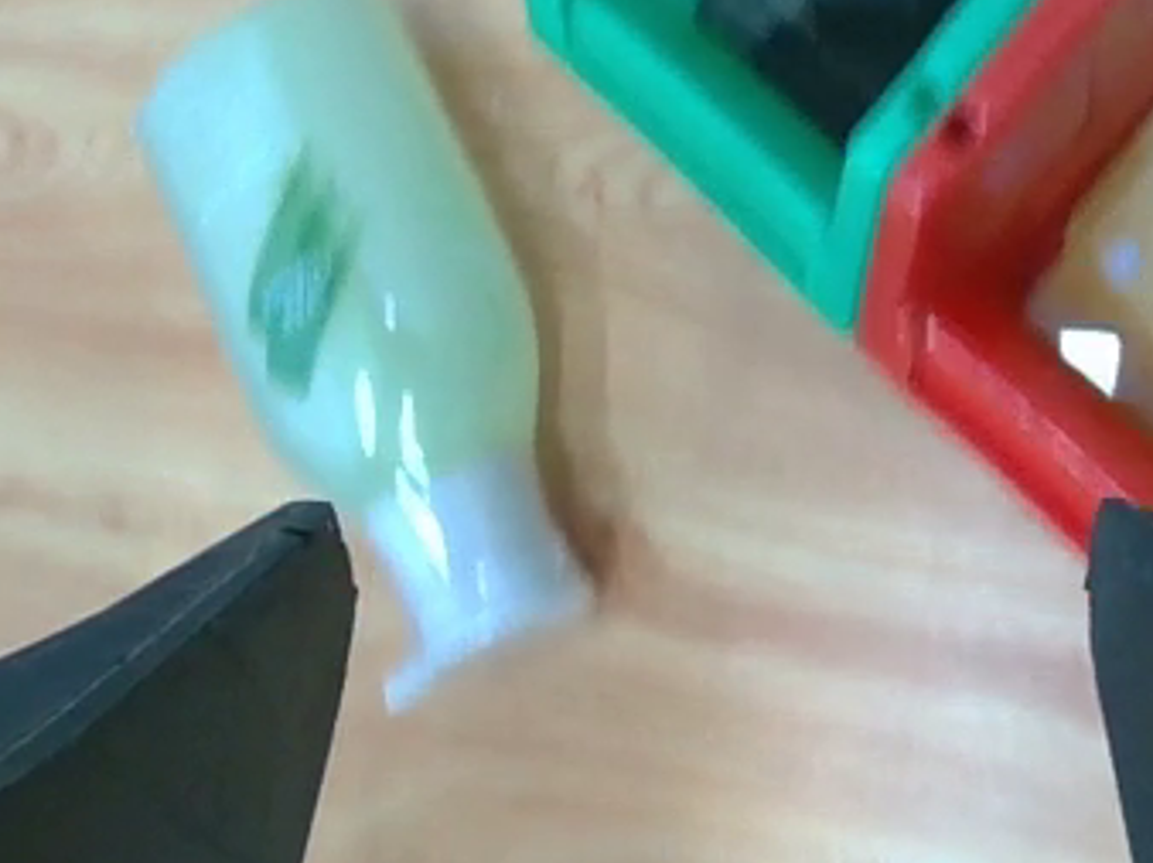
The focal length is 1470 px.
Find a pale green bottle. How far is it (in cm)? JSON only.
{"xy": [353, 264], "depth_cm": 36.8}
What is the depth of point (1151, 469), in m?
0.31
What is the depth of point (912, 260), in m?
0.30
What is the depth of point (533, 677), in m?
0.41
